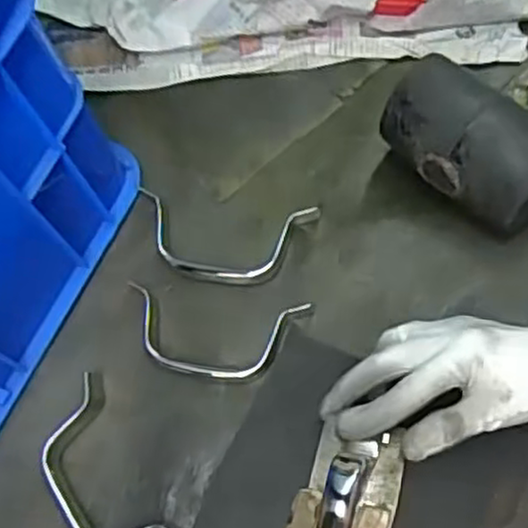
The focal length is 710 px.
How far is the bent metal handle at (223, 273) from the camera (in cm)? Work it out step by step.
Endpoints: (139, 192), (320, 213)
Physical size ≈ 12.5 cm
Size in the image = √((320 - 139)² + (213 - 192)²) = 182 px
Depth = focal length × physical size / size in the image = 710 × 12.5 / 182 = 48.8 cm
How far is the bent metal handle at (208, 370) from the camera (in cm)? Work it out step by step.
Endpoints: (131, 288), (312, 309)
Physical size ≈ 12.0 cm
Size in the image = √((312 - 131)² + (309 - 288)²) = 182 px
Depth = focal length × physical size / size in the image = 710 × 12.0 / 182 = 46.8 cm
